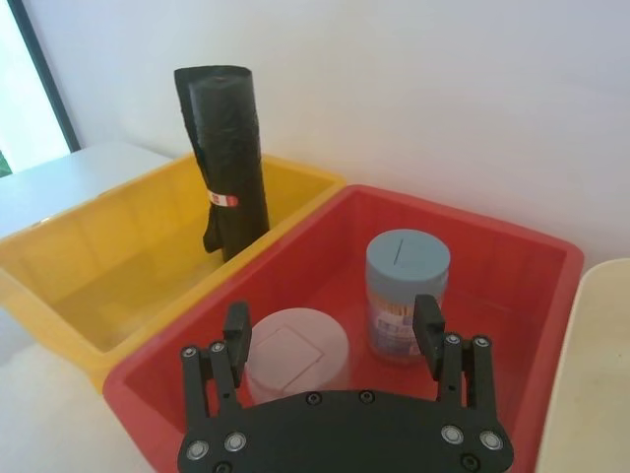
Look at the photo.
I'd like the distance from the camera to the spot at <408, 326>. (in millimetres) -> 233
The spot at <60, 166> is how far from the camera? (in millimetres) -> 566
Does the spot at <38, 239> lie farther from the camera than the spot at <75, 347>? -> Yes.
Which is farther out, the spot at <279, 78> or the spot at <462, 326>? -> spot at <279, 78>
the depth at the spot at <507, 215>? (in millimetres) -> 305
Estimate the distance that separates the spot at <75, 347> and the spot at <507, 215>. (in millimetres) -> 306
